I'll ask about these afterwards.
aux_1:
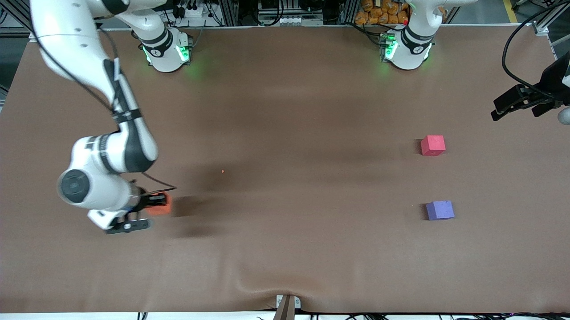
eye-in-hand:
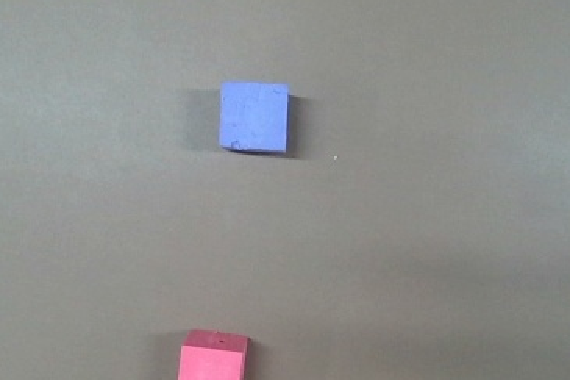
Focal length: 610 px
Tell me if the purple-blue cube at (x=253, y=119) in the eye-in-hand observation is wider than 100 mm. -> no
